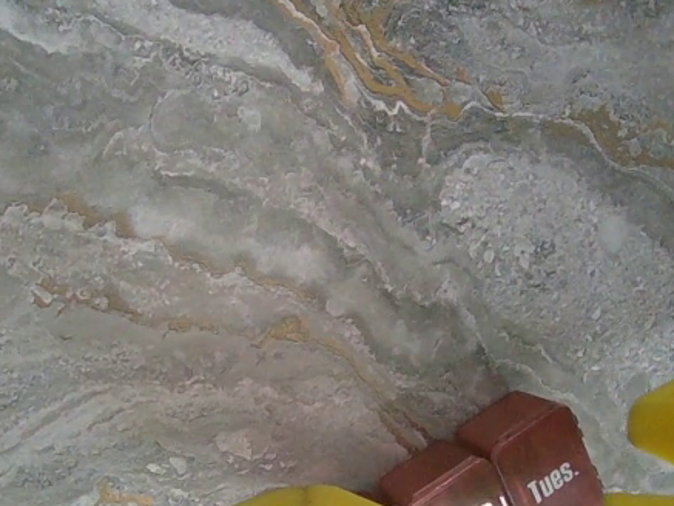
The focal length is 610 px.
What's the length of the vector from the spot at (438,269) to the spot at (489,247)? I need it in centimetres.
1.9 cm
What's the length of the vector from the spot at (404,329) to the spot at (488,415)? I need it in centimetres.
3.6 cm
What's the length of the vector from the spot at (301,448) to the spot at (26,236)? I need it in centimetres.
9.0 cm
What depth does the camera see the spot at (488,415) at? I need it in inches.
7.1 in
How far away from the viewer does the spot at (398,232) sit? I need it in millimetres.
175 mm
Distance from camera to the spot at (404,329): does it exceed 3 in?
yes
